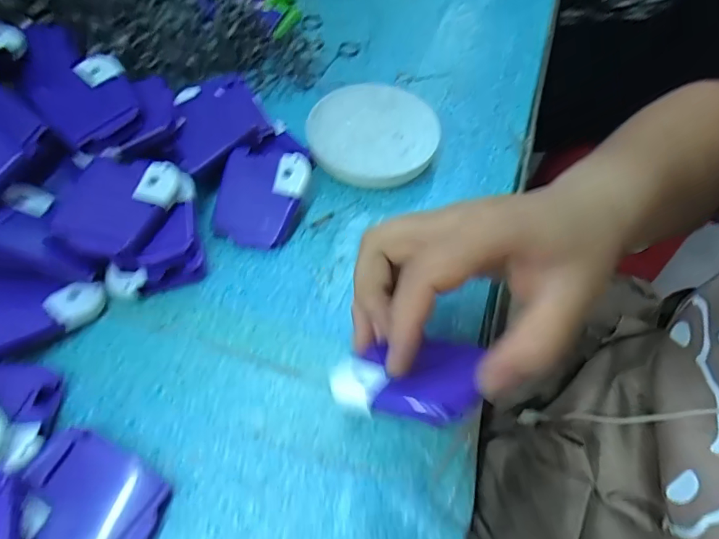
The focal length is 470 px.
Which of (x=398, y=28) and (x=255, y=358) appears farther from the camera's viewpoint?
(x=398, y=28)

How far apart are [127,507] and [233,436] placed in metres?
0.05

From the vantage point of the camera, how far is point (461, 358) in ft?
0.64

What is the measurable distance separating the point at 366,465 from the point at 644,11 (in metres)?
0.67

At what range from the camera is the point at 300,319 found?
10.66 inches

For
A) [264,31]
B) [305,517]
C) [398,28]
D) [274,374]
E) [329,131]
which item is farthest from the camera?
[398,28]

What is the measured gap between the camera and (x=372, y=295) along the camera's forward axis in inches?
8.00

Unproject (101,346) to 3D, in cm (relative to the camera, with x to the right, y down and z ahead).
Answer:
(-13.9, 4.2, 25.7)

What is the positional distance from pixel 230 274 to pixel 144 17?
207 millimetres

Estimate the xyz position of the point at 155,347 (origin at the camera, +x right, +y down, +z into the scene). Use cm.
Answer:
(-11.1, 4.3, 25.9)

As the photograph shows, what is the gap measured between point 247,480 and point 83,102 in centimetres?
23.7

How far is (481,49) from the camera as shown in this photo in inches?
16.33

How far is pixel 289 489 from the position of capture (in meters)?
0.22

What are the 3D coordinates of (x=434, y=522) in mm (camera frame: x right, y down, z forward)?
(35, 118, 218)

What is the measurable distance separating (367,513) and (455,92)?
1.027 ft

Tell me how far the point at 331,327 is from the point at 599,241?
145 mm

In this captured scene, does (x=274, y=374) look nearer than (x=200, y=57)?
Yes

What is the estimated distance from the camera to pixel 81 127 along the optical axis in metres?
0.28

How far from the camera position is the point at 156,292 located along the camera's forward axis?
270mm

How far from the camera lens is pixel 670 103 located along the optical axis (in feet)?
1.03

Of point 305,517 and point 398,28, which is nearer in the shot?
point 305,517

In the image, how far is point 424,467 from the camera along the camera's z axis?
0.23 meters

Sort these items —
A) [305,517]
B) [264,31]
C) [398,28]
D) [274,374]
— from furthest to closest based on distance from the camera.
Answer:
[398,28], [264,31], [274,374], [305,517]
